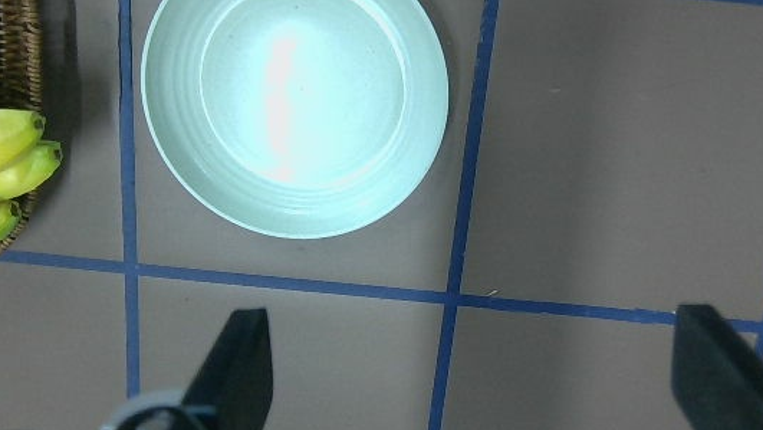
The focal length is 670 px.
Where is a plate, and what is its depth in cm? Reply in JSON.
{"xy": [295, 85], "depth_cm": 44.3}
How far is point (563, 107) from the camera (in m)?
0.454
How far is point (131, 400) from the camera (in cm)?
51.8
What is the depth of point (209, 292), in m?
0.496
